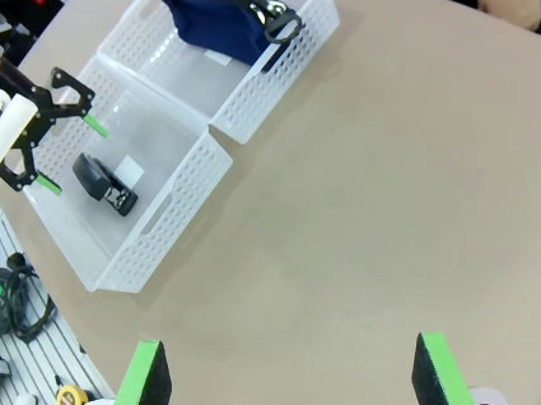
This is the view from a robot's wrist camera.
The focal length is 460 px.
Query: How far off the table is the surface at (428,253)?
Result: Its height is 0.000 meters.
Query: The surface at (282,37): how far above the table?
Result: It's 0.075 meters up.
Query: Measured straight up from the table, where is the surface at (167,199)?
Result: Its height is 0.052 meters.
